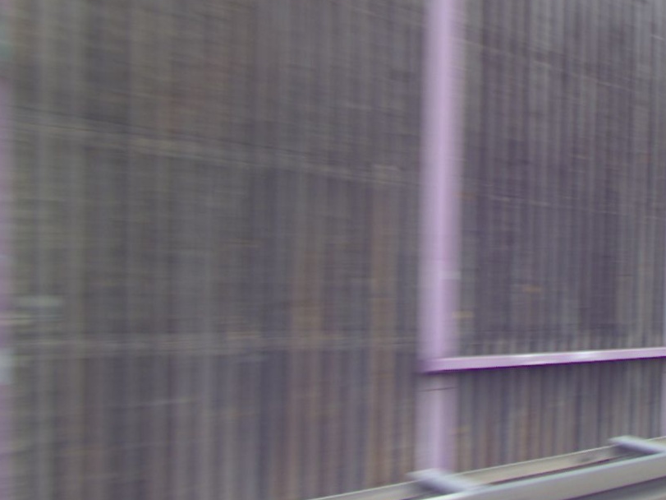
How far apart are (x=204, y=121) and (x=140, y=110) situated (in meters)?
0.26

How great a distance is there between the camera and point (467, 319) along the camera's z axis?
4065 mm

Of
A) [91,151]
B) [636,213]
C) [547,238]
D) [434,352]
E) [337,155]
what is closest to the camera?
[91,151]

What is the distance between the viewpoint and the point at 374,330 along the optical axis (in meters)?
3.73

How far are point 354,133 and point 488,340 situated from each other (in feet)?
4.06

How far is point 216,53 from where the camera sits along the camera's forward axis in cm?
338

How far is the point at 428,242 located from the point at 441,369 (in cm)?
61

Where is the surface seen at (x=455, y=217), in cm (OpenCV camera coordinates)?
(61, -16, 401)

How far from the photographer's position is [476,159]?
4.06 metres

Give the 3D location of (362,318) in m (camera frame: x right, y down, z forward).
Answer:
(0.14, 0.30, 3.72)

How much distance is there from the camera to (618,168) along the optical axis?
471cm

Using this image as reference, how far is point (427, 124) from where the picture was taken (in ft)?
13.0

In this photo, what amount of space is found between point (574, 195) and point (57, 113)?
275 centimetres

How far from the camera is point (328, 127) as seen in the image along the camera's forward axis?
141 inches

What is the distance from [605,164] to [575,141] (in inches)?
11.6

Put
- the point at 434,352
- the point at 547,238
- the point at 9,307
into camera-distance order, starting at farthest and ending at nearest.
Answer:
1. the point at 547,238
2. the point at 434,352
3. the point at 9,307

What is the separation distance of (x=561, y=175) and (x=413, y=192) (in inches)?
39.8

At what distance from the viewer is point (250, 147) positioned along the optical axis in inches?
134

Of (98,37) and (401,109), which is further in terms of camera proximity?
(401,109)

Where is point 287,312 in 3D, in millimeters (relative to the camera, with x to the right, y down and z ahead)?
(-183, 253, 3512)

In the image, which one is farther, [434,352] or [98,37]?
[434,352]

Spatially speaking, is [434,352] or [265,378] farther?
[434,352]

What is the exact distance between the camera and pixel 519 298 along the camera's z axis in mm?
4220
